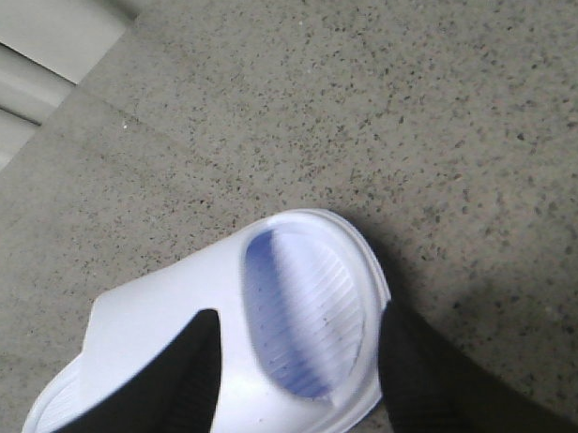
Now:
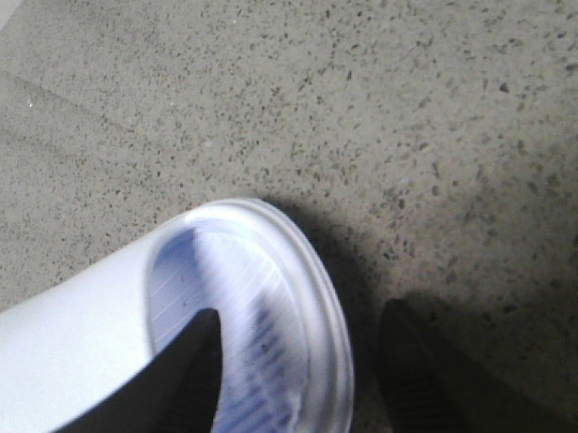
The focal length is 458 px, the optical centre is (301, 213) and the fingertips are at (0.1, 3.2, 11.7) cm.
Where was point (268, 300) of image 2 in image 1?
[331, 285]
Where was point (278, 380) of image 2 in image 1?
[336, 344]
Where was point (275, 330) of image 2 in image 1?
[336, 306]
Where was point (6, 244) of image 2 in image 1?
[98, 240]
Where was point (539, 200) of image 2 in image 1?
[542, 220]
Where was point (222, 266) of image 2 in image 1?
[295, 259]
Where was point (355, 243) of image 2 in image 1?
[399, 247]
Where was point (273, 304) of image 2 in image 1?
[335, 287]
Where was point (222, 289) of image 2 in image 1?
[294, 277]
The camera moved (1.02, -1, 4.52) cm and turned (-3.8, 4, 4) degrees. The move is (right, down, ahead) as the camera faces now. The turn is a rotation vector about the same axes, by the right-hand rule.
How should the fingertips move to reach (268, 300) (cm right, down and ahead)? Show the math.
In image 1: (331, 285)
Lens distortion: small
Without the rotation = (331, 285) rotated by (3.8, -4, -4) degrees = (303, 253)
Shift in y = 253 - 300 = -47 px
Pixels from centre = 253 - 213 = 40 px
Depth = (focal length * move down - pixels from centre * move ahead) / shift = (458 * (-1) - 40 * 4.52) / (-47) = (-458 - 180.8) / (-47) = -638.8 / (-47) = 13.6 cm
Right of the camera = (x - centre x) * depth / focal length = (268 - 301) * 13.6 / 458 = -1.0 cm
Down from the camera = (y - centre y) * depth / focal length = (300 - 213) * 13.6 / 458 = 2.6 cm
From the fingertips = (right, down, depth) - fingertips = (-1.0, 2.6, 13.6) - (0.1, 3.2, 11.7) = (-1.1, -0.6, 1.9) cm
Would closing now pinch that exact spot? no
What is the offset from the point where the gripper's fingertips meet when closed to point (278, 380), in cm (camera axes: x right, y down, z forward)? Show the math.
In image 1: (336, 344)
Lens distortion: small
Without the rotation = (336, 344) rotated by (3.8, -4, -4) degrees = (311, 310)
Shift in y = 310 - 380 = -70 px
Pixels from centre = 310 - 213 = 97 px
Depth = (focal length * move down - pixels from centre * move ahead) / shift = (458 * (-1) - 97 * 4.52) / (-70) = (-458 - 438.44) / (-70) = -896.44 / (-70) = 12.8 cm
Right of the camera = (x - centre x) * depth / focal length = (278 - 301) * 12.8 / 458 = -0.6 cm
Down from the camera = (y - centre y) * depth / focal length = (380 - 213) * 12.8 / 458 = 4.7 cm
From the fingertips = (right, down, depth) - fingertips = (-0.6, 4.7, 12.8) - (0.1, 3.2, 11.7) = (-0.7, 1.5, 1.1) cm
Would closing now pinch that exact spot? maybe
